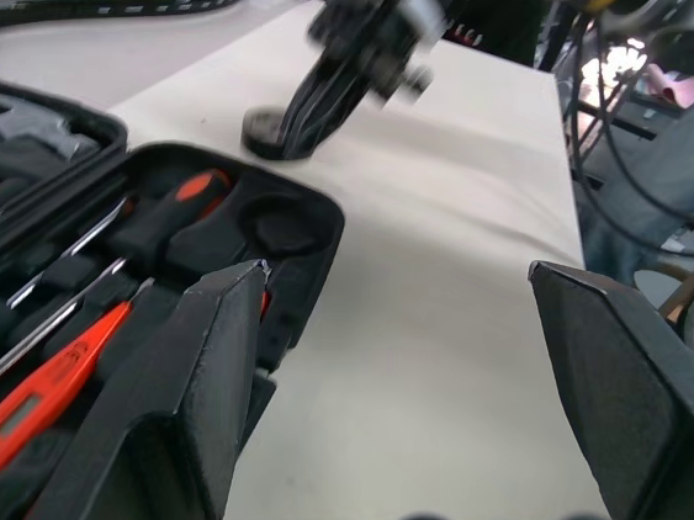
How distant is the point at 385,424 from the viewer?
0.21 meters

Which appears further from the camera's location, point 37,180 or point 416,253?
point 416,253

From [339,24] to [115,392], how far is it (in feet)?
0.73

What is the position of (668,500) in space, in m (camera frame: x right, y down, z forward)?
(0.043, 0.032, 0.063)

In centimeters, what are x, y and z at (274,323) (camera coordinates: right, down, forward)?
(-3.3, 2.9, 22.4)

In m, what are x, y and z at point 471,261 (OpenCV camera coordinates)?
(0.081, 0.001, 0.314)

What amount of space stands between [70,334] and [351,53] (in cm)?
18.3

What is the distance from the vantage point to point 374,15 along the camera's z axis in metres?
0.23

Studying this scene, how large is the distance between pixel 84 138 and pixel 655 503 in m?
0.31

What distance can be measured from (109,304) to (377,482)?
0.14 m

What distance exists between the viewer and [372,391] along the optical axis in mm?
227

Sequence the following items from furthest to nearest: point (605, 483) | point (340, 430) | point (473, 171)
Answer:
1. point (473, 171)
2. point (340, 430)
3. point (605, 483)

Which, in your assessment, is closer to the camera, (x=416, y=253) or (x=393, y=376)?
(x=393, y=376)

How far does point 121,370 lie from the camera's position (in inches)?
2.56

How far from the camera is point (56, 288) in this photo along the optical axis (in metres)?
0.21

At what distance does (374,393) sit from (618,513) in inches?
6.31

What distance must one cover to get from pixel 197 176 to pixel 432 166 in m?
0.19

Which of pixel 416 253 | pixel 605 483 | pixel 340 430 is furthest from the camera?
pixel 416 253

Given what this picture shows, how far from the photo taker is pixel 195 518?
69 millimetres

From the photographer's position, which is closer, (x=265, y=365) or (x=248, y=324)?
(x=248, y=324)

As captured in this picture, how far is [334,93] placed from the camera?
266mm

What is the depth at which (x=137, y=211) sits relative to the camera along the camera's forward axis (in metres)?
0.26

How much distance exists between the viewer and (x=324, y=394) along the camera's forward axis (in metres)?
0.22
